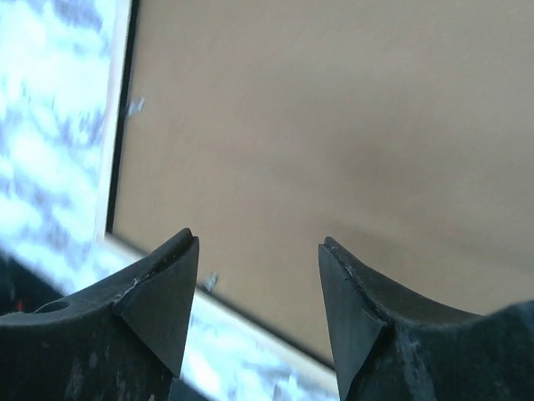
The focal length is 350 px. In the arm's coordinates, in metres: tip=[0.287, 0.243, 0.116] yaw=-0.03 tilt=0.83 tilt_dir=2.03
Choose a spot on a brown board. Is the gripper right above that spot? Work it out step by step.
Brown board: pixel (374, 114)
Where the gripper would land: (331, 204)
Gap right in the picture ≈ 0.027 m
Gap up in the picture ≈ 0.058 m
Picture right, in the arm's axes = (cos(yaw), sin(yaw)) = (cos(-0.03), sin(-0.03)) = (1.000, -0.030)
Picture up, in the arm's axes = (-sin(yaw), cos(yaw)) = (0.030, 1.000)
Move = gap right * picture right + gap up * picture up = 0.027 * (1.000, -0.030) + 0.058 * (0.030, 1.000) = (0.029, 0.057) m
New position = tip + move = (0.287, 0.243) + (0.029, 0.057) = (0.316, 0.300) m
Length of the move = sqrt(0.029^2 + 0.057^2) = 0.064 m
Lined up (within 0.02 m)? 0.064 >= 0.02, so no
